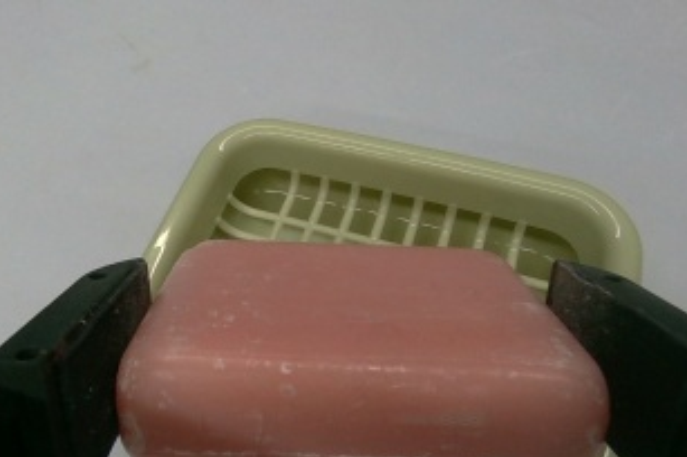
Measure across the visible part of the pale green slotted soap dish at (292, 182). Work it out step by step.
Actual span ≈ 12.0 cm
Edge pixels: (171, 206), (621, 209)
Span in pixels = √((621 − 171)² + (209 − 206)²) = 450 px
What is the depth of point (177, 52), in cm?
21.8
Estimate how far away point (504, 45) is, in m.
0.20
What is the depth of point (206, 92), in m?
0.20
